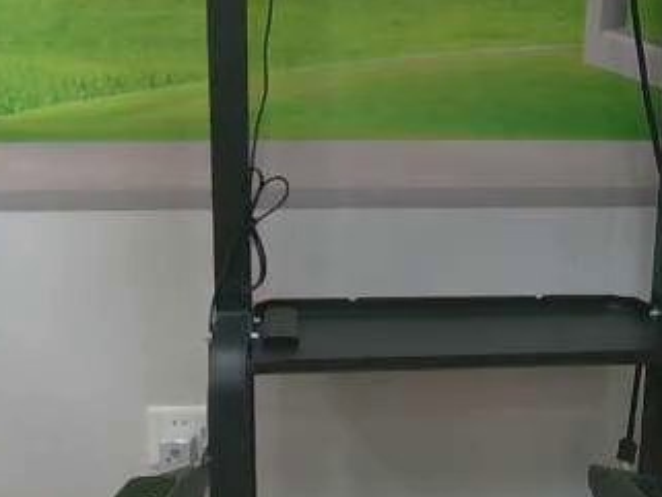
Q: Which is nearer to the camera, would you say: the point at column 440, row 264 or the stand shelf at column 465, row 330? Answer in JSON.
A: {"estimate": "stand shelf at column 465, row 330"}
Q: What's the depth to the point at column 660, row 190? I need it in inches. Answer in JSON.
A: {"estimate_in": 37}
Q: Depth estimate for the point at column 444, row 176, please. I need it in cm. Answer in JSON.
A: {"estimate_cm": 102}
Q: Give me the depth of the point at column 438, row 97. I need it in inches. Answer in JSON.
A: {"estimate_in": 40}
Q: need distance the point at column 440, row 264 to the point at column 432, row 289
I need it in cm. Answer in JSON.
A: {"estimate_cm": 3}
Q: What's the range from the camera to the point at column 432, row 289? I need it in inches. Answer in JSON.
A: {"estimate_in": 41}
